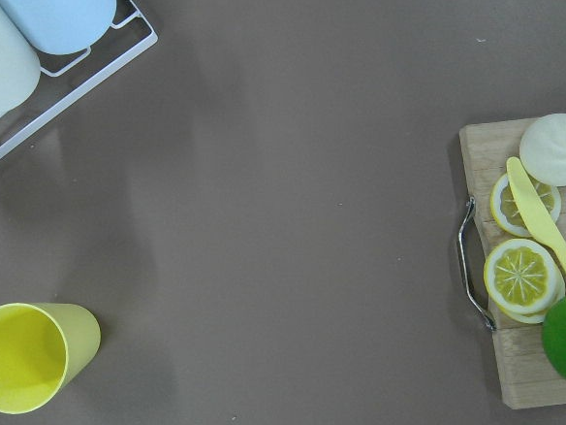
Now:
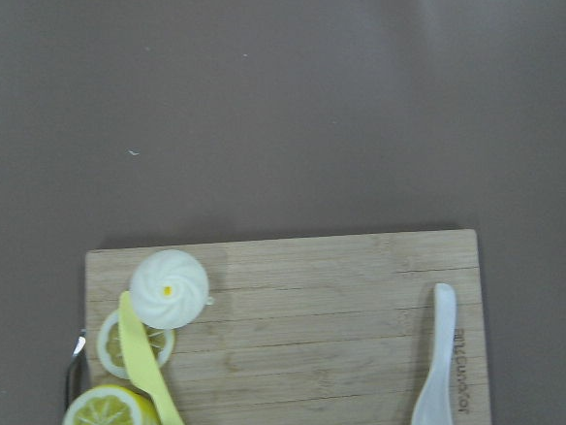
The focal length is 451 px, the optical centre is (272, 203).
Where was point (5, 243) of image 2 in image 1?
[379, 129]
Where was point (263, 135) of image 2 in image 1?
out of view
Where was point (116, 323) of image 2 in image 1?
[507, 186]
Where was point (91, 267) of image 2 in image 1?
[472, 139]
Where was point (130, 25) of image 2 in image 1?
out of view
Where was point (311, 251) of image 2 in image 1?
out of view
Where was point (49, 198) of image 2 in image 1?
[412, 87]
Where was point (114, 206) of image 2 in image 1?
[472, 89]
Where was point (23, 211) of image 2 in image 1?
[391, 100]
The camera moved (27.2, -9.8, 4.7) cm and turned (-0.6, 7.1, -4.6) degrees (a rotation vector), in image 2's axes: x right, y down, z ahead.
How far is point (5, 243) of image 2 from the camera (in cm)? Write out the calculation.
Match in image 1: (379, 129)
Lens distortion: small
With the camera's turn undone = (379, 129) rotated by (0.6, -7.1, 4.6) degrees = (327, 132)
Shift in x = 327 - 5 = 322 px
Pixels from centre = 327 - 272 = 55 px
Depth = (focal length · move right - pixels from centre · move ahead) / shift = (451 · 27.2 - 55 · 4.7) / 322 = (12267.2 - 258.5) / 322 = 12008.7 / 322 = 37.3 cm
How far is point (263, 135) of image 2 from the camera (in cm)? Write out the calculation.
Match in image 1: out of view, so can't triangulate
Depth by eye ≈ 40.2 cm
